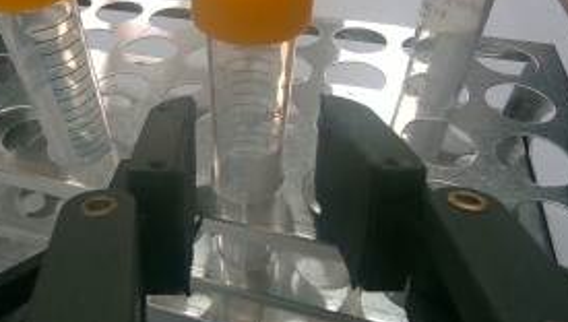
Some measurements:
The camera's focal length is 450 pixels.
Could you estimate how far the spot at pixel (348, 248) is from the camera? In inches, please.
3.3 inches
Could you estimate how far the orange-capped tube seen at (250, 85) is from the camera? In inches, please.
3.3 inches
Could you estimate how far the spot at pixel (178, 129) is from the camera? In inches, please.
3.3 inches
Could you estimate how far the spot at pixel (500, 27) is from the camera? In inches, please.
12.4 inches
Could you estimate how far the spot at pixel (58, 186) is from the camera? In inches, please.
4.3 inches
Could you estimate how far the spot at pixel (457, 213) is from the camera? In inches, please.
2.8 inches
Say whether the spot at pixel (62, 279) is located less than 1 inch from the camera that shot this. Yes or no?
No
